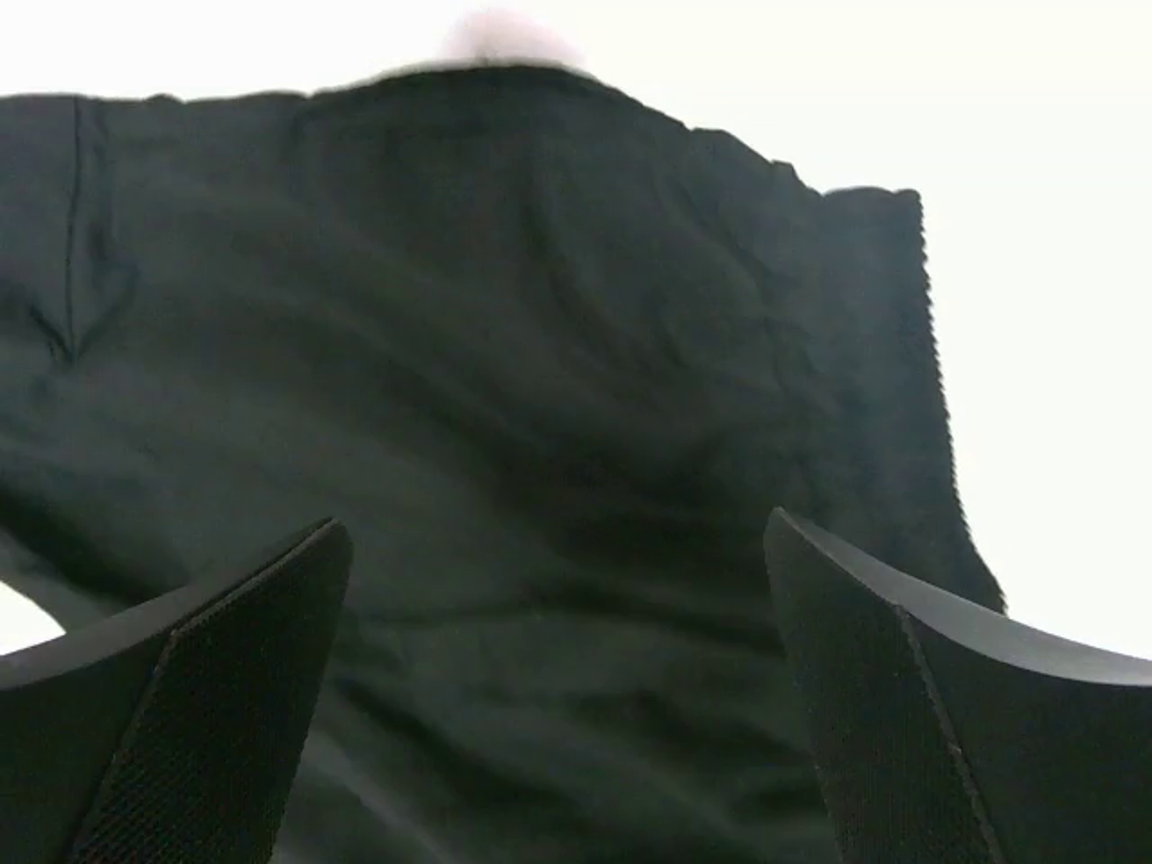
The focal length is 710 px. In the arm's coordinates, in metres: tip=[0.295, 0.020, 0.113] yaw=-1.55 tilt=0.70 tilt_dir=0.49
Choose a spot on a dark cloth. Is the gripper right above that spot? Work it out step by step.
Dark cloth: pixel (510, 323)
Going straight down, the gripper lands at: (661, 429)
Gap right in the picture ~ -0.052 m
Gap up in the picture ~ 0.033 m
Picture right, in the arm's axes = (cos(yaw), sin(yaw)) = (cos(-1.55), sin(-1.55)) = (0.021, -1.000)
Picture up, in the arm's axes = (-sin(yaw), cos(yaw)) = (1.000, 0.021)
Move = gap right * picture right + gap up * picture up = -0.052 * (0.021, -1.000) + 0.033 * (1.000, 0.021) = (0.032, 0.053) m
Target = tip + move = (0.295, 0.020) + (0.032, 0.053) = (0.327, 0.073) m
Distance to move = sqrt(0.032**2 + 0.053**2) = 0.062 m
Lined up (within 0.02 m)? 0.062 >= 0.02, so no
